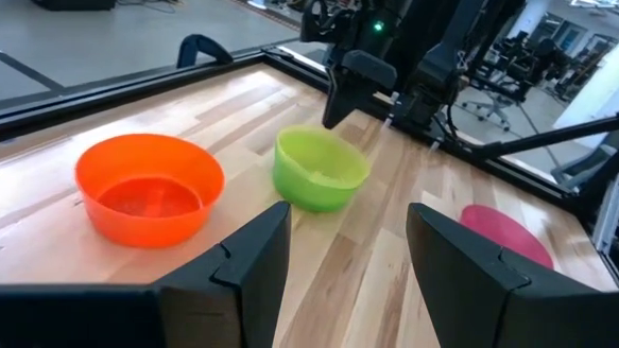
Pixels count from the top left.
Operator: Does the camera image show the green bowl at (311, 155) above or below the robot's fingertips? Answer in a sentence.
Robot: The green bowl at (311, 155) appears above the robot's fingertips in the camera image.
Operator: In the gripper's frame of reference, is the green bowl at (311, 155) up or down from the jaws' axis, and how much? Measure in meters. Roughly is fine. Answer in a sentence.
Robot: The gripper's vertical error to the green bowl at (311, 155), expressed in its own frame, is 0.10 m down.
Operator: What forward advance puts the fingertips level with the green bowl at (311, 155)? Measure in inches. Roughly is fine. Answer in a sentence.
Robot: Only counting the approach direction, the green bowl at (311, 155) is forward of the fingertip plane by 14 in.
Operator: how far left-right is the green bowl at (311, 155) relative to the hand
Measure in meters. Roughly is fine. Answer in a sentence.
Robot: The sideways correction needed to align the end effector with the green bowl at (311, 155) is 0.03 m to the left.
